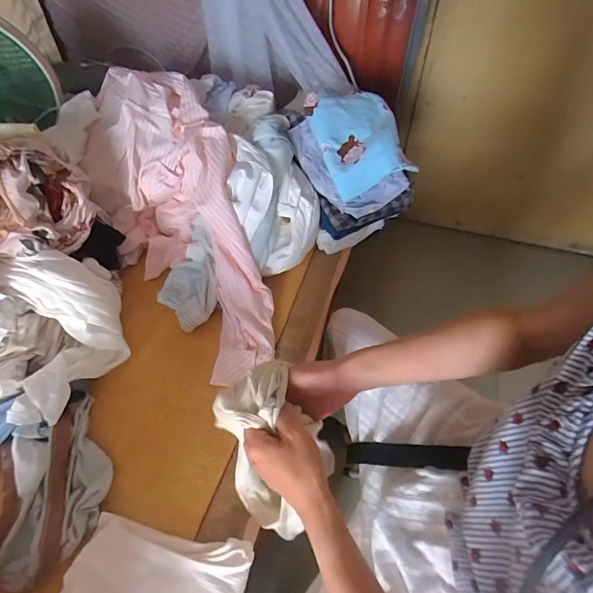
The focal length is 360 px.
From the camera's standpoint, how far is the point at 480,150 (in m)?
1.32

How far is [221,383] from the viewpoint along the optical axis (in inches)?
24.18

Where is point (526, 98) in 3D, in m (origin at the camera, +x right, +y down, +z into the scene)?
(0.778, -0.670, 1.204)

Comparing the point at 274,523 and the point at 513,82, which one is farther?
the point at 513,82

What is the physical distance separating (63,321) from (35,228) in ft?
0.52

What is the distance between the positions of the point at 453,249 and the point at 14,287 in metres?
1.30

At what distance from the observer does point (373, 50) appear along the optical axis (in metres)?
0.86

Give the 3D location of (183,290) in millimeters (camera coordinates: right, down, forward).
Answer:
(-226, -12, 712)

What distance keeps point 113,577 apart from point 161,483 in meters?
0.12

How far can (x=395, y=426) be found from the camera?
544 mm

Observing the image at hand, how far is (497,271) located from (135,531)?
137.8 centimetres

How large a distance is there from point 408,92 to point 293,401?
1013 millimetres

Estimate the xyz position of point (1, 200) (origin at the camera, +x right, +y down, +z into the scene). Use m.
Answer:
(-0.444, -0.144, 0.536)

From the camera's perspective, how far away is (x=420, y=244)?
136.1 centimetres

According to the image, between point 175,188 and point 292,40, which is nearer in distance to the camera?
point 175,188

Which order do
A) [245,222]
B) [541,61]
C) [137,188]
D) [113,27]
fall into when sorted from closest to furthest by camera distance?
[245,222] < [137,188] < [113,27] < [541,61]

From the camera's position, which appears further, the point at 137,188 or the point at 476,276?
the point at 476,276

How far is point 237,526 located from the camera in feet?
1.62

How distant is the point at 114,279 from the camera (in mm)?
719

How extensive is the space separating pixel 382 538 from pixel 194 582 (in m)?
0.24

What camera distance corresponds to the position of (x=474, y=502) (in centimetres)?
31.3

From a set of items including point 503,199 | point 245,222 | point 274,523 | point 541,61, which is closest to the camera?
point 274,523

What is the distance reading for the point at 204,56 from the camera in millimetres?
947
